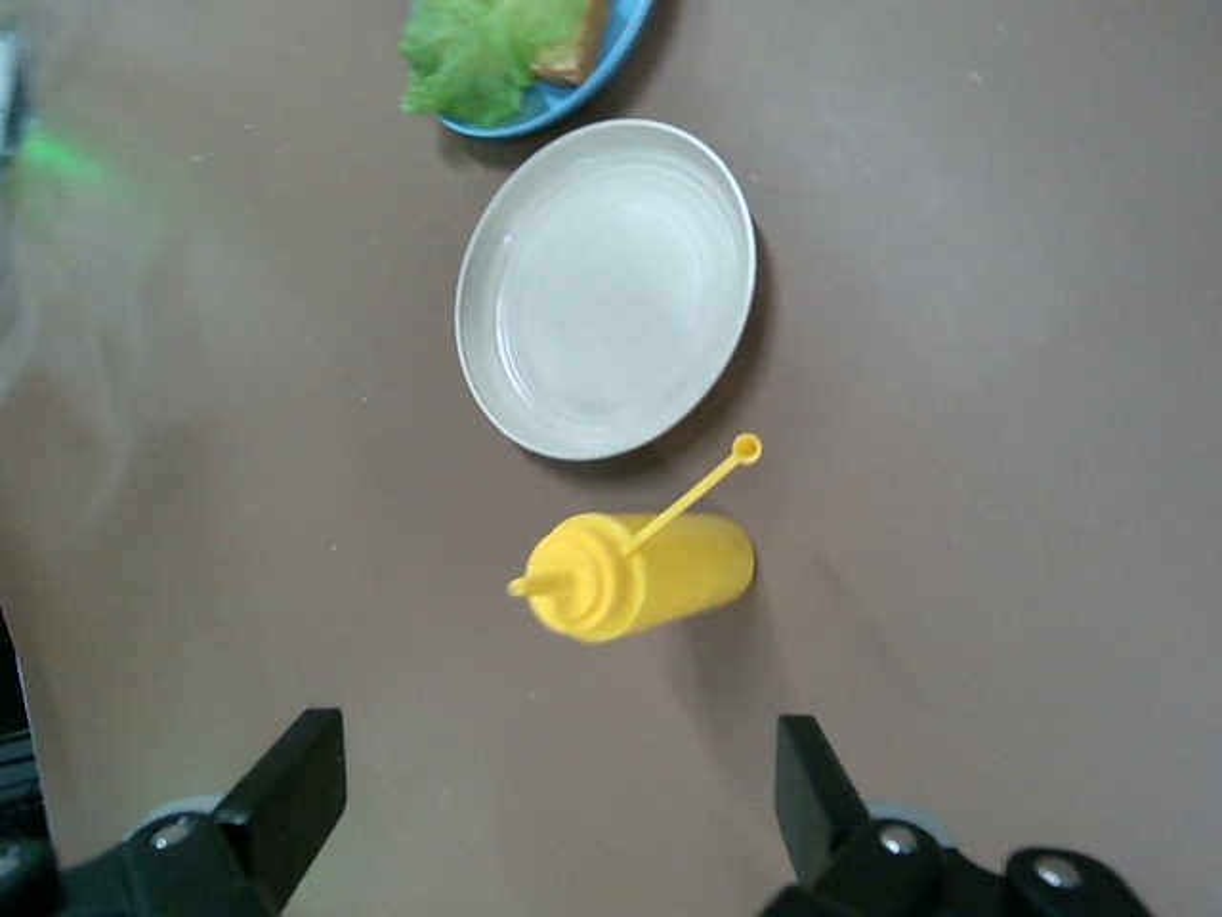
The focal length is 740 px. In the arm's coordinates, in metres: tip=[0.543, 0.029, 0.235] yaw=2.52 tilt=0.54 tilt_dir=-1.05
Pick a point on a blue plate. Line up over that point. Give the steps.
Blue plate: pixel (548, 104)
Spot straight below the gripper: (815, 620)
Offset right in the image ≈ -0.158 m
Offset up in the image ≈ 0.322 m
Image right, in the arm's axes = (cos(yaw), sin(yaw)) = (cos(2.52), sin(2.52)) = (-0.813, 0.582)
Image up, in the arm's axes = (-sin(yaw), cos(yaw)) = (-0.582, -0.813)
Move = offset right * image right + offset up * image up = -0.158 * (-0.813, 0.582) + 0.322 * (-0.582, -0.813) = (-0.059, -0.354) m
Goal = tip + move = (0.543, 0.029) + (-0.059, -0.354) = (0.484, -0.325) m
Distance to move = sqrt((-0.059)^2 + (-0.354)^2) = 0.359 m
Already lined up (within 0.02 m)? 0.359 >= 0.02, so no
